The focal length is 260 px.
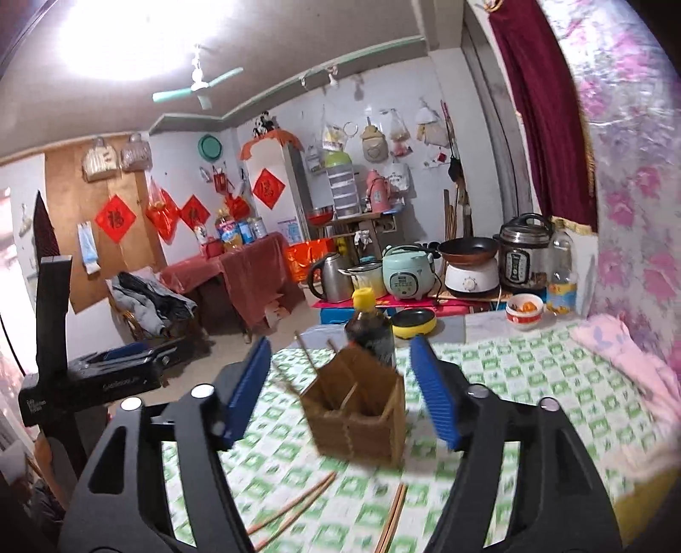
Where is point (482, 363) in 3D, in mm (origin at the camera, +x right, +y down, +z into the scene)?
(333, 215, 524)

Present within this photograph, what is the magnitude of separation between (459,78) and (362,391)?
248.1 cm

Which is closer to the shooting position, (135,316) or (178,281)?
(135,316)

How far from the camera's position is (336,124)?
2409 millimetres

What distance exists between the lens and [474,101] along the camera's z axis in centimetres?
168.6

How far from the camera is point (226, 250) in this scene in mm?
1844

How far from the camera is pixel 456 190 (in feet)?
7.22

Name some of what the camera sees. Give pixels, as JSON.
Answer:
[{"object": "pink cloth", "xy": [622, 362]}]

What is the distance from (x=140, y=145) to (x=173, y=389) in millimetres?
2206

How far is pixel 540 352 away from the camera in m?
0.47

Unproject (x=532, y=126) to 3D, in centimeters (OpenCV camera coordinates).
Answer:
(78.5, -59.9, 72.8)

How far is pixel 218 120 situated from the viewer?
2386mm

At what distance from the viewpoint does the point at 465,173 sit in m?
1.97

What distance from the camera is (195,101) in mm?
1814

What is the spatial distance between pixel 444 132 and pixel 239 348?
8.552 feet

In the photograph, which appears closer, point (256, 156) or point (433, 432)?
point (433, 432)

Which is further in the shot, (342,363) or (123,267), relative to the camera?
(123,267)

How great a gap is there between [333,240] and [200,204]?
1.60m
